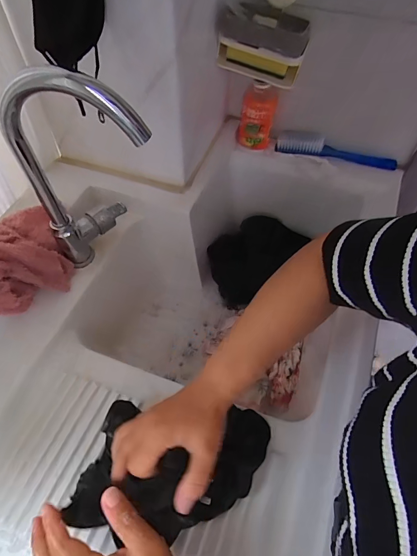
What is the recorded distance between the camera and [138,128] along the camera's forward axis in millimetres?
376

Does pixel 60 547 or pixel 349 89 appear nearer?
pixel 60 547

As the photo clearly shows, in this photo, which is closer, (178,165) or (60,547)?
(60,547)

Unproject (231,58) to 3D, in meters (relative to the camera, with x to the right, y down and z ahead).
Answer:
(0.038, -0.353, 0.580)

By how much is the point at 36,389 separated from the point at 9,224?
0.869 feet

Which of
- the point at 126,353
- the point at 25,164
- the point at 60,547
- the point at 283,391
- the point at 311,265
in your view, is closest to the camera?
the point at 60,547

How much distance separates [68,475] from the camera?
441 mm

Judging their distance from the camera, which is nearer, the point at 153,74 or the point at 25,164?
the point at 25,164

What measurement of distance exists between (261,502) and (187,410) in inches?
6.35

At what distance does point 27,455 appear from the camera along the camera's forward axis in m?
0.46

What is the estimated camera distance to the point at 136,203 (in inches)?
25.92

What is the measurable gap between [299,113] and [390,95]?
154mm

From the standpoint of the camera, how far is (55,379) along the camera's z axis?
51.4 centimetres

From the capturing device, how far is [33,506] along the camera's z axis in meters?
0.42

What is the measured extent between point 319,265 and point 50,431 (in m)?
0.42

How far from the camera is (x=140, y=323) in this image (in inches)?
28.74

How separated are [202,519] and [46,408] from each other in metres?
0.26

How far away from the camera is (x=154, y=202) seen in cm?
64.4

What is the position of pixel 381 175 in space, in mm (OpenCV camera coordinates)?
(328, -194, 677)

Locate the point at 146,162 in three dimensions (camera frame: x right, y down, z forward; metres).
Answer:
(-0.123, -0.226, 0.703)

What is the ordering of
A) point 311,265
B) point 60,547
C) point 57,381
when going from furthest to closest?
point 57,381 > point 311,265 > point 60,547

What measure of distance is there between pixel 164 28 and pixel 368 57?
327 mm

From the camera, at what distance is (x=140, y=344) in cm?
71.6
